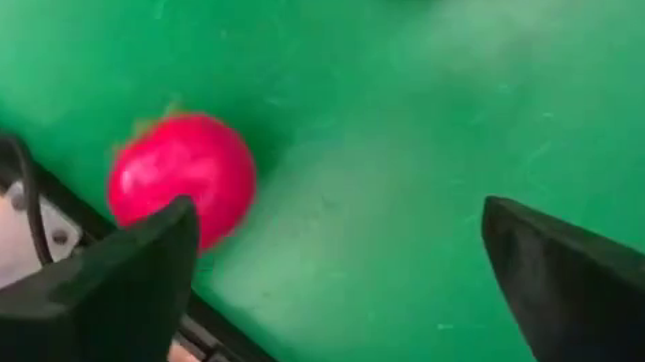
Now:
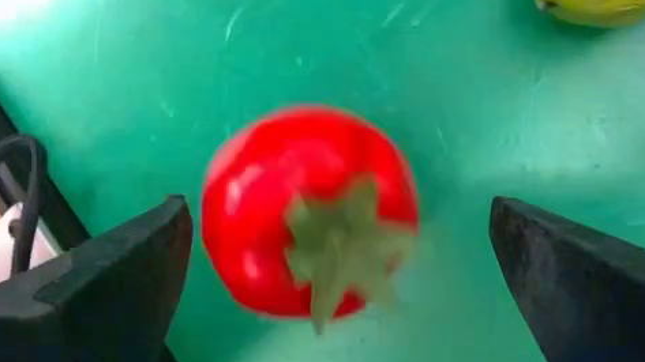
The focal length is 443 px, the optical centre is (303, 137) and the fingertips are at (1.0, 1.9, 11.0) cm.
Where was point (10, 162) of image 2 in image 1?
out of view
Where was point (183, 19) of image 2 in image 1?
[116, 6]
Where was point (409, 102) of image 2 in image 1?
[312, 57]
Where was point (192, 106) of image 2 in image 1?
[138, 81]
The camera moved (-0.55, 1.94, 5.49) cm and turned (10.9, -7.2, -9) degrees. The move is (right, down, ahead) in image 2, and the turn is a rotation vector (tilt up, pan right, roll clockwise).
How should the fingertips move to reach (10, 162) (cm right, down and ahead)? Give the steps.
Same point in image 1: out of view, so can't triangulate
Depth ~ 20.9 cm
Right of the camera ~ -14.0 cm
Down from the camera ~ 1.2 cm
From the fingertips = (right, down, depth) - fingertips = (-14.0, 1.2, 20.9) - (1.0, 1.9, 11.0) = (-15.0, -0.7, 9.9) cm
Between the fingers? no
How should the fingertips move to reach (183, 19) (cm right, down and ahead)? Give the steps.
Same point in image 1: (116, 6)
Lens distortion: small
With the camera's turn undone = (116, 6) rotated by (-10.9, 7.2, 9) degrees = (199, 76)
Shift in y = 76 - 19 = 57 px
Pixels from centre = 76 - 137 = -61 px
Depth = (focal length * move down - pixels from centre * move ahead) / shift = (443 * 1.94 - (-61) * 5.49) / 57 = (859.42 - (-334.89)) / 57 = 1194.31 / 57 = 21.0 cm
Right of the camera = (x - centre x) * depth / focal length = (183 - 303) * 21.0 / 443 = -5.7 cm
Down from the camera = (y - centre y) * depth / focal length = (19 - 137) * 21.0 / 443 = -5.6 cm
From the fingertips = (right, down, depth) - fingertips = (-5.7, -5.6, 21.0) - (1.0, 1.9, 11.0) = (-6.7, -7.5, 10.0) cm
Between the fingers? no
